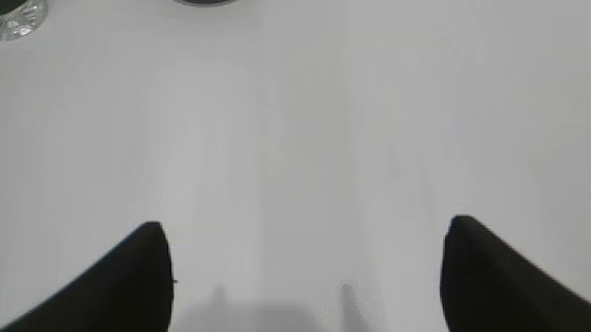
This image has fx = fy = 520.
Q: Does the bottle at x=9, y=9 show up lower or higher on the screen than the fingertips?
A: higher
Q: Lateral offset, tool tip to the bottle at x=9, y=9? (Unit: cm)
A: 20.9 cm to the left
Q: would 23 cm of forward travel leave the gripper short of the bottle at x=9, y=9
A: yes
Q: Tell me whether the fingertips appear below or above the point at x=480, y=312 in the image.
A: above
